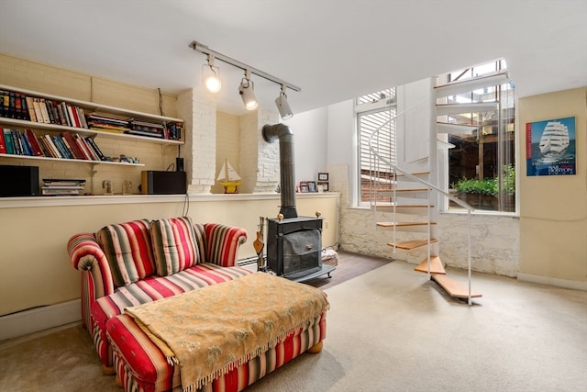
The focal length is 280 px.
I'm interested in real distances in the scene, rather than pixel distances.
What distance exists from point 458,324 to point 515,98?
10.5ft

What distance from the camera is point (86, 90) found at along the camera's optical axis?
2.96 meters

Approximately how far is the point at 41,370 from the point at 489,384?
2.87 m

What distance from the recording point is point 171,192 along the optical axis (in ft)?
10.6

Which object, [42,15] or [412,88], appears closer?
[42,15]

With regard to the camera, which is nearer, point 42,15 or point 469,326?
point 42,15

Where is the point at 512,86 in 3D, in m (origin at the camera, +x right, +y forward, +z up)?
(3.02, 3.84, 1.50)

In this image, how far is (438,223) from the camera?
4.24m

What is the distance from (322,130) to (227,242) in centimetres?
365

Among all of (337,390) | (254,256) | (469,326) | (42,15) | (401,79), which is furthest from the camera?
(254,256)

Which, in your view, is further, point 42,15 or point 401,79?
point 401,79

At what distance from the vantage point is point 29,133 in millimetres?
2482

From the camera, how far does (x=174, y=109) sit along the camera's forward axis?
3637 millimetres

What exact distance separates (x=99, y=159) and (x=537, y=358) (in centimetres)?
409

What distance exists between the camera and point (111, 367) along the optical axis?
1783mm

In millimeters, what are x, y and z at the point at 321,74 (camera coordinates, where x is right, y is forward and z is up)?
(309, 3068, 1335)

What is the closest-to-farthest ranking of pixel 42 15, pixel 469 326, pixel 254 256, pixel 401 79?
1. pixel 42 15
2. pixel 469 326
3. pixel 401 79
4. pixel 254 256

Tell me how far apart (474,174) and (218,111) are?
3991 millimetres

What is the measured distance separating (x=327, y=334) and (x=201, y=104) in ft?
9.67

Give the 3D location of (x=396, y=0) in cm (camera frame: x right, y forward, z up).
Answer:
(69, 185, 130)

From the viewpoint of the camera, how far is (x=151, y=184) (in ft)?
10.2

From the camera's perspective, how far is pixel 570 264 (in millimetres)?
3328

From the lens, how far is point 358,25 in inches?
84.4
